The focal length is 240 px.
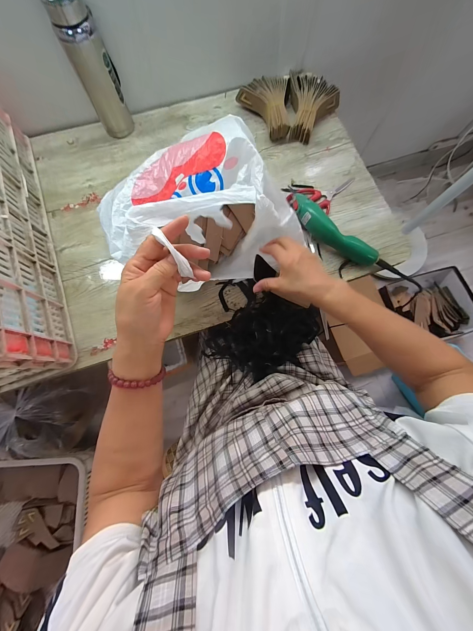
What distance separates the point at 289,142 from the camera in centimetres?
61.2

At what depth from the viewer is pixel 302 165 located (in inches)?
23.27

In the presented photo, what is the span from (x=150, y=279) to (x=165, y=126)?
0.608 m

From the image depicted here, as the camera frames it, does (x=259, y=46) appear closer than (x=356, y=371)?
Yes

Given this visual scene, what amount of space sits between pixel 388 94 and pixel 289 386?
117.0cm

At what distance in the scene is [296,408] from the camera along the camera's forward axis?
0.252 meters

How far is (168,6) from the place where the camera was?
548mm

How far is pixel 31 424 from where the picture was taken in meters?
0.699

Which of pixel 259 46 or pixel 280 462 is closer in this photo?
pixel 280 462

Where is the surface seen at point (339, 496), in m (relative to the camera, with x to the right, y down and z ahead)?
(0.082, 0.144, 0.188)

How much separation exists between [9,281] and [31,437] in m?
0.574

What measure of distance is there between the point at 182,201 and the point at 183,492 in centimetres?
34.3

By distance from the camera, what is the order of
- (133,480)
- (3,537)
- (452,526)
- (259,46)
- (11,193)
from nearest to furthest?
(452,526)
(133,480)
(11,193)
(259,46)
(3,537)

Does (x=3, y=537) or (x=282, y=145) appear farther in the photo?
(x=3, y=537)

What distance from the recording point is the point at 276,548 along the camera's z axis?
163 millimetres

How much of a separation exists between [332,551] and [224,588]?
0.242 ft

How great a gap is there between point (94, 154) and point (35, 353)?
0.516 meters

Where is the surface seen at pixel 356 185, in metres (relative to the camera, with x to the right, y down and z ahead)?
(0.294, -0.318, 0.574)

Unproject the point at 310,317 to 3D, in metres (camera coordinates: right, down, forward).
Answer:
(0.147, 0.004, 0.469)

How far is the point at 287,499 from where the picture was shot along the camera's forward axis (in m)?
0.190

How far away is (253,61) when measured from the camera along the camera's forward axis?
2.046 feet

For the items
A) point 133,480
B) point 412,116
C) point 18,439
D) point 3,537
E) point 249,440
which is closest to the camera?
point 249,440

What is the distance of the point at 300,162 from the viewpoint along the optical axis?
0.593m
